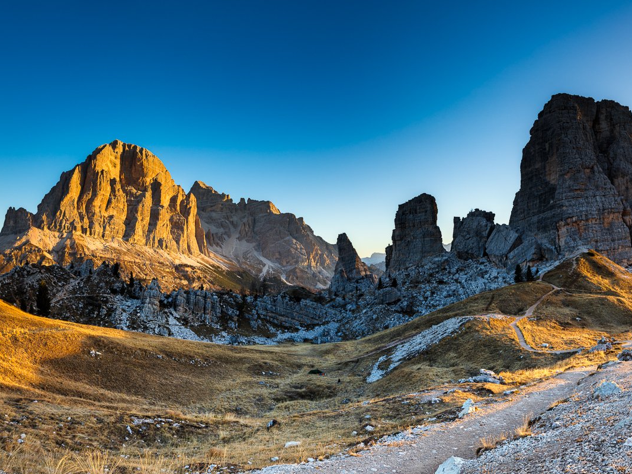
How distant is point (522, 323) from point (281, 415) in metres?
39.7

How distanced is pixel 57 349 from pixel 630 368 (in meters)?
49.2

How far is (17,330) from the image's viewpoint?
38.7 meters

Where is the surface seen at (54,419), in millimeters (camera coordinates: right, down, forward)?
(-14438, 10137, 20024)

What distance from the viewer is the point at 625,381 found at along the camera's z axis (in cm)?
1816

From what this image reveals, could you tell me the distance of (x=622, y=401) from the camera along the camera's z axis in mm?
13373

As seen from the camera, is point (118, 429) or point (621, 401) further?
point (118, 429)

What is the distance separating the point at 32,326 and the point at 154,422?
3122 centimetres

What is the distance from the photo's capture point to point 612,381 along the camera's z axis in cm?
1669

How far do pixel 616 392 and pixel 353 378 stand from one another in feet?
108

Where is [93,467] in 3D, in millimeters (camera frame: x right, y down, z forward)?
(-6553, 6813, 10672)

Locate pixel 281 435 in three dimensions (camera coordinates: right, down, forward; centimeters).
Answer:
(-199, 1148, 2066)

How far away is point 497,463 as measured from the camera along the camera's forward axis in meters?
10.0

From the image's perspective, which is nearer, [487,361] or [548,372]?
[548,372]

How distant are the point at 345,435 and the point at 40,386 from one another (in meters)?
25.2

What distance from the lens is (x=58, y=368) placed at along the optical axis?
3376 cm

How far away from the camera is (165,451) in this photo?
18.1 metres

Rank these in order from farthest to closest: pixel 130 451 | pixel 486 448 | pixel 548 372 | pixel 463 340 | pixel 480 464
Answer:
pixel 463 340 > pixel 548 372 > pixel 130 451 > pixel 486 448 > pixel 480 464

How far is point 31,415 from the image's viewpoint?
64.6ft

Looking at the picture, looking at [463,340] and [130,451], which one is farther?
[463,340]

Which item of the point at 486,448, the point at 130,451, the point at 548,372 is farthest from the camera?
the point at 548,372

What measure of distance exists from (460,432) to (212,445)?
1303 centimetres

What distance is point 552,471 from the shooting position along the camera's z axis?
823 cm
